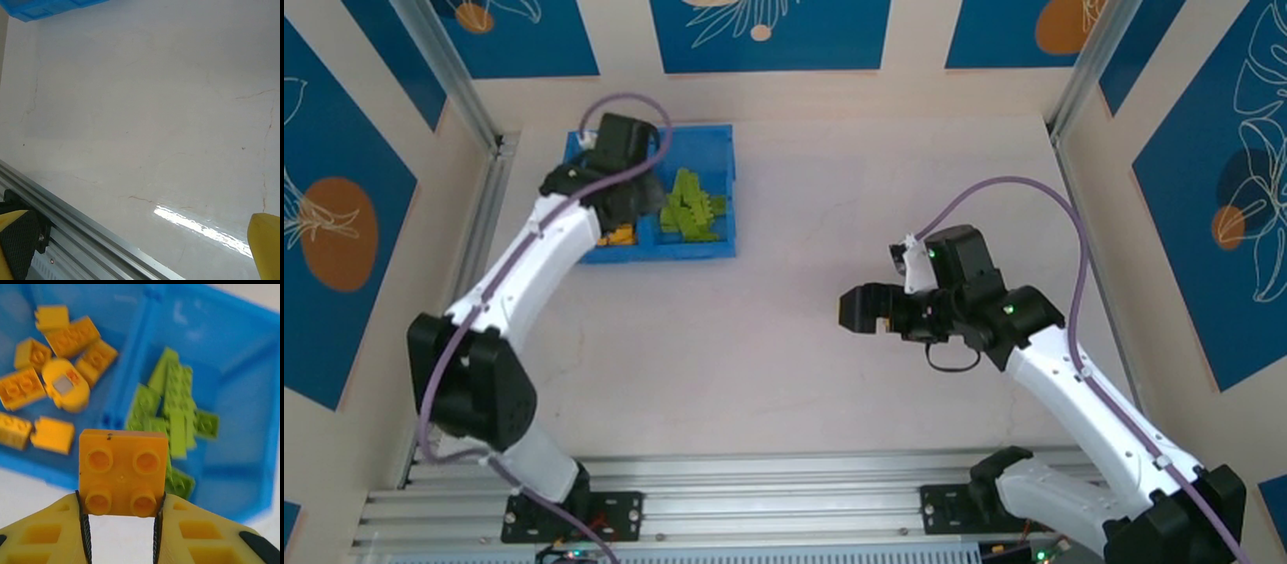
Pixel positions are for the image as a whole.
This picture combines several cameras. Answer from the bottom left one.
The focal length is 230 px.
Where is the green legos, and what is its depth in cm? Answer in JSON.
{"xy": [174, 401], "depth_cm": 27.6}
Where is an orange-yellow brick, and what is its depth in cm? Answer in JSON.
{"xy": [124, 472], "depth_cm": 8.3}
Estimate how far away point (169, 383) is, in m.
0.281
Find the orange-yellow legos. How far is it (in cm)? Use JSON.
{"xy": [20, 388], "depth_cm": 26.3}
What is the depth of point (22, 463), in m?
0.222
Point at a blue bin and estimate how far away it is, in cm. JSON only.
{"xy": [276, 401], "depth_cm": 22.0}
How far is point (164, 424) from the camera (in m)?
0.273
